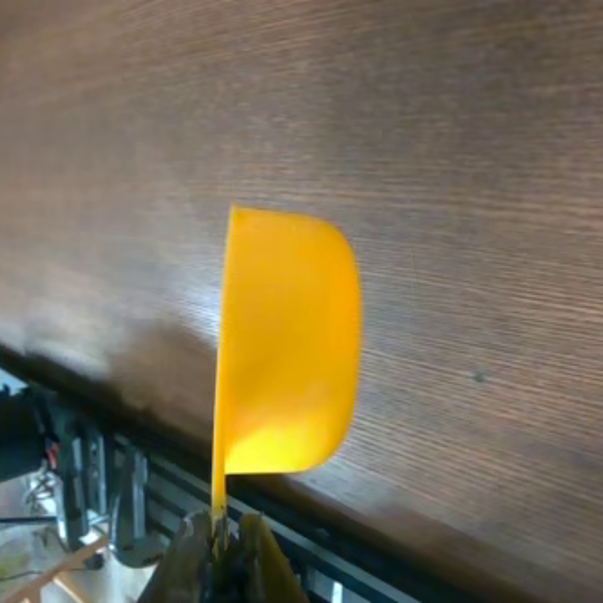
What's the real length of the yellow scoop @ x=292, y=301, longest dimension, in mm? 53 mm
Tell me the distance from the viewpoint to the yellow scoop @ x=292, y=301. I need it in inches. 4.5 in
